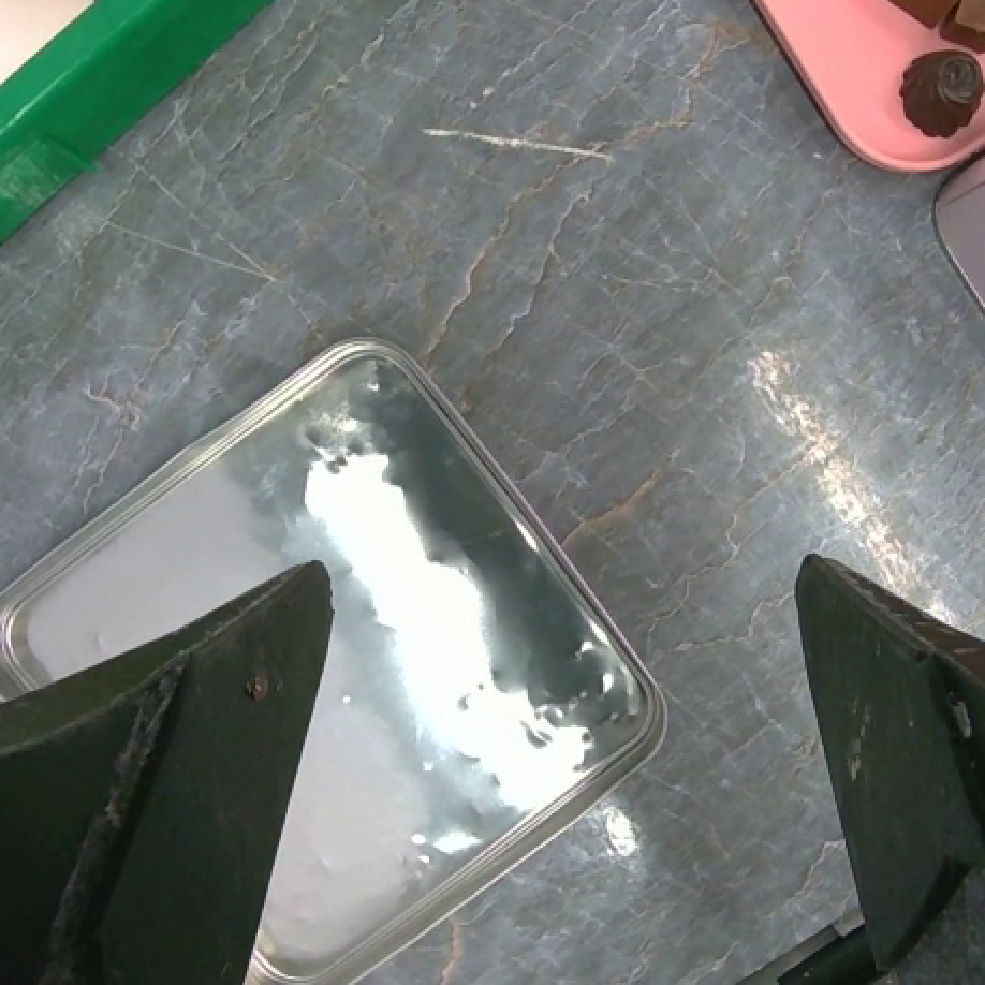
Forward distance along the gripper's axis, fingertips to the pink tray at pixel (844, 35)? Don't use digits.

Nine inches.

fingertips—the green bin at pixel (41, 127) distance? Don't use digits.

Eight inches.

The gripper tips — how far from the chocolate at pixel (943, 82)? Don't use digits.

Ten inches.

